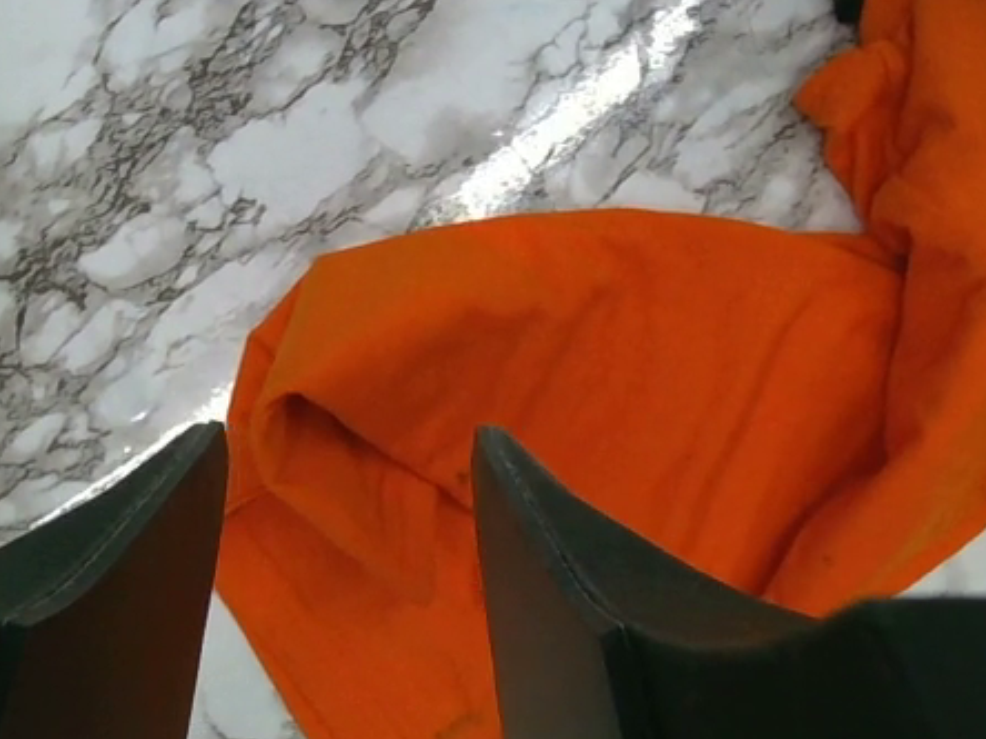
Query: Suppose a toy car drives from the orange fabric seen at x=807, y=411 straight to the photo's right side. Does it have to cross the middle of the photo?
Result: No
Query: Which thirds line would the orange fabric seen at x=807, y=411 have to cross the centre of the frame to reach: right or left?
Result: Left
